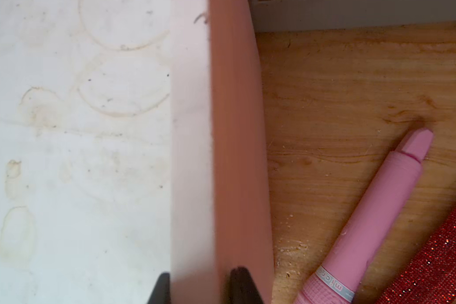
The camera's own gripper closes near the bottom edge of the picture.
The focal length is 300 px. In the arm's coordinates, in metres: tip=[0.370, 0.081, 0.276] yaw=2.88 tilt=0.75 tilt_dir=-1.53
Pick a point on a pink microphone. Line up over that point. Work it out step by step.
Pink microphone: at (371, 239)
Going straight down, the gripper lands at: (207, 286)
Gap right in the image ≈ 0.099 m
Gap up in the image ≈ -0.009 m (as if seen from straight overhead; perspective puts the point's pixel above the landing spot)
Image right, in the arm's axes = (cos(yaw), sin(yaw)) = (cos(2.88), sin(2.88)) = (-0.966, 0.259)
Image up, in the arm's axes = (-sin(yaw), cos(yaw)) = (-0.259, -0.966)
Move = gap right · image right + gap up · image up = 0.099 · (-0.966, 0.259) + (-0.009) · (-0.259, -0.966) = (-0.093, 0.034) m
Goal = tip + move = (0.370, 0.081) + (-0.093, 0.034) = (0.277, 0.115) m
Distance to move = √((-0.093)² + 0.034²) = 0.099 m
Already lined up (within 0.02 m)? 0.099 ≥ 0.02, so no
